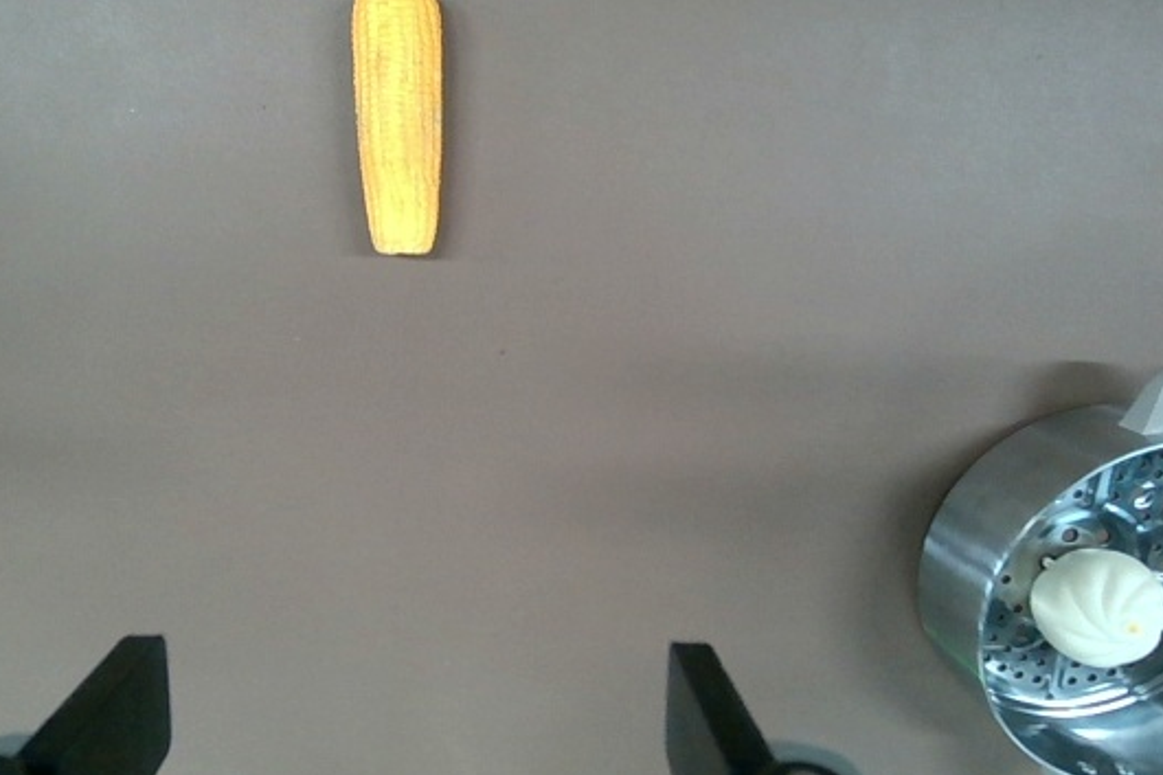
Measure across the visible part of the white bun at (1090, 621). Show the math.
Actual size ~ 7.9 cm
Opposite edges: (1072, 659), (1125, 553)
Size in the image = sqrt((1125 - 1072)**2 + (659 - 553)**2) = 119 px
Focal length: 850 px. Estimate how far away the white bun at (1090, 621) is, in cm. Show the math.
Distance = focal length * actual size / size in the image = 850 * 7.9 / 119 = 56.4 cm
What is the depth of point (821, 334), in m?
0.56
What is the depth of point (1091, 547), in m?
0.59
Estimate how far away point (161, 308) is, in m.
0.55
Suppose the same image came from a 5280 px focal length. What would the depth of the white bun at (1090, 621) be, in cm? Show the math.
Distance = focal length * actual size / size in the image = 5280 * 7.9 / 119 = 350.5 cm
